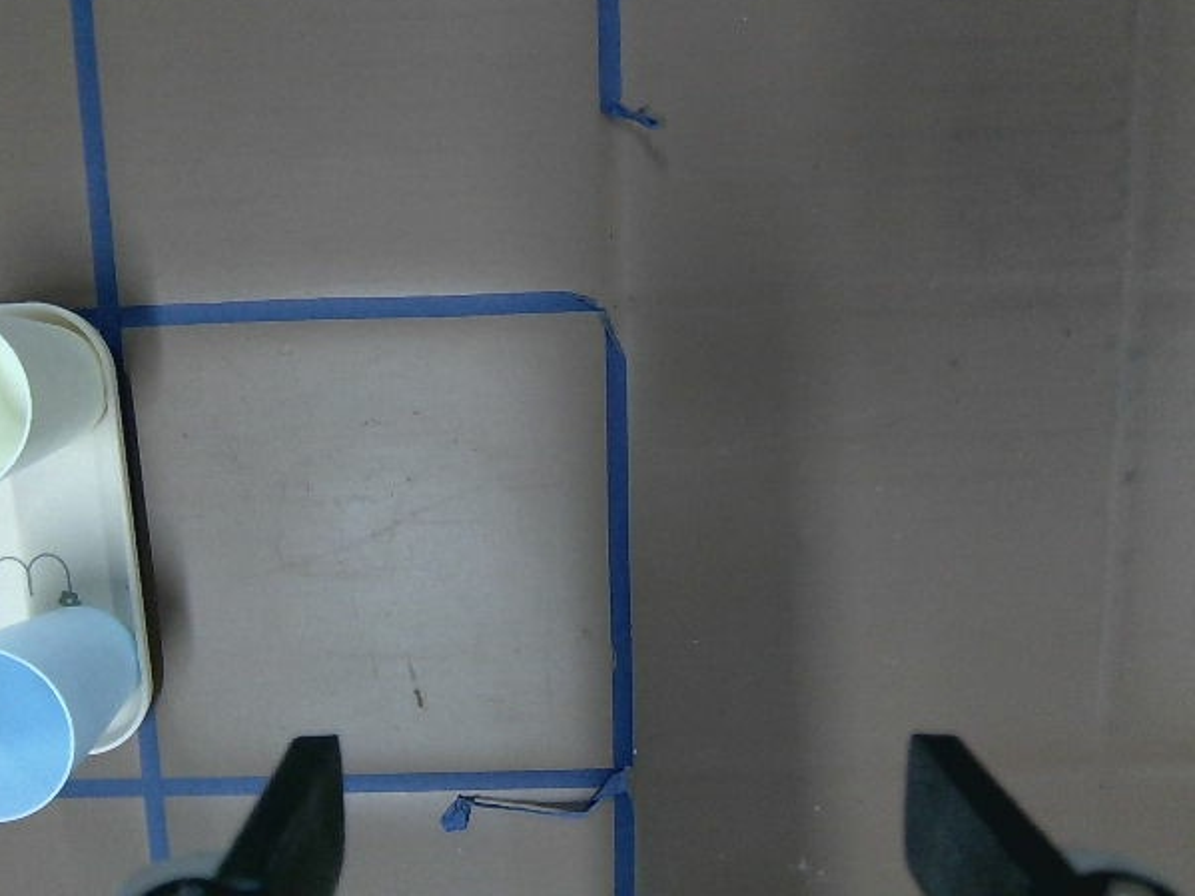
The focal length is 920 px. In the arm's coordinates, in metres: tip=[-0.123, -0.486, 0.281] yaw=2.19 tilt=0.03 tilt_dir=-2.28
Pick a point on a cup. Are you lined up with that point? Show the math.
Cup: pixel (18, 701)
Spot straight below the gripper: (596, 489)
Gap right in the image ≈ -0.277 m
Gap up in the image ≈ -0.095 m
Image right, in the arm's axes = (cos(yaw), sin(yaw)) = (cos(2.19), sin(2.19)) = (-0.580, 0.814)
Image up, in the arm's axes = (-sin(yaw), cos(yaw)) = (-0.814, -0.580)
Move = gap right × image right + gap up × image up = -0.277 × (-0.580, 0.814) + (-0.095) × (-0.814, -0.580) = (0.238, -0.170) m
Goal = tip + move = (-0.123, -0.486) + (0.238, -0.170) = (0.115, -0.656) m
Length of the move = √(0.238² + (-0.170)²) = 0.292 m
Lined up (within 0.02 m)? 0.292 ≥ 0.02, so no
